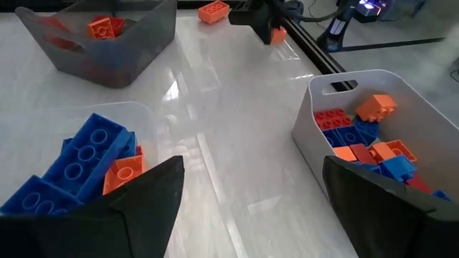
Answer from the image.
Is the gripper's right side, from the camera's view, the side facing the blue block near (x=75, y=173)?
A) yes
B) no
B
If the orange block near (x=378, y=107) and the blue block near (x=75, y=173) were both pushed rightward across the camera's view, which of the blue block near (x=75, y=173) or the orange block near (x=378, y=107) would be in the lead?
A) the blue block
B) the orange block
B
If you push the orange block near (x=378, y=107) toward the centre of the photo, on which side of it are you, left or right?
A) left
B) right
B
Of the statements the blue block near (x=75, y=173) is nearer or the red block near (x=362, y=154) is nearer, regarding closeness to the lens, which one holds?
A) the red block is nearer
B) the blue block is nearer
B
